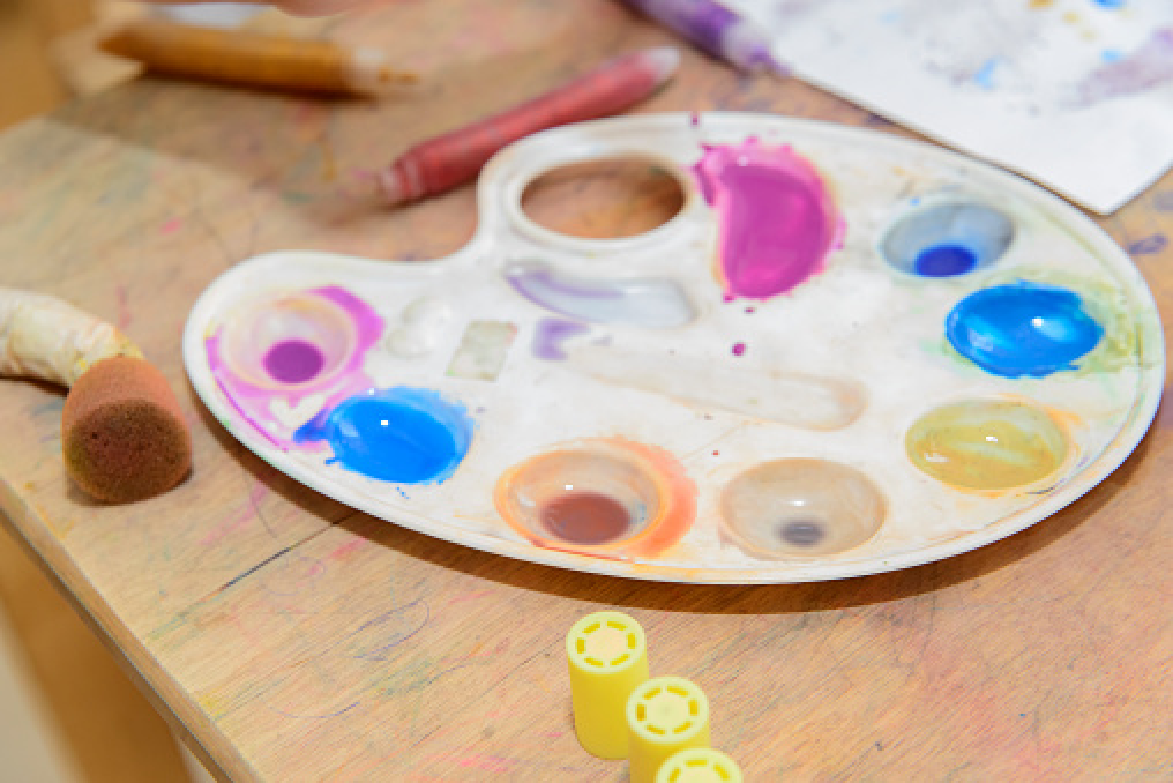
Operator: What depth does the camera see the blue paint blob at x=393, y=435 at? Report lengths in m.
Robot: 0.431 m
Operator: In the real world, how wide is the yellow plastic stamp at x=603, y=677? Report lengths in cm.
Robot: 1.4 cm
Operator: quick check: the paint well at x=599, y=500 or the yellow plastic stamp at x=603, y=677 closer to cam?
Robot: the yellow plastic stamp
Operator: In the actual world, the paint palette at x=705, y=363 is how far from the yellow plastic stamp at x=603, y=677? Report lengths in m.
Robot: 0.108 m
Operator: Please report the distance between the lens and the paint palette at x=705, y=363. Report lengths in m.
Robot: 0.445 m
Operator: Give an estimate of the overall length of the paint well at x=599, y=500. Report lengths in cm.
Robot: 4.4 cm
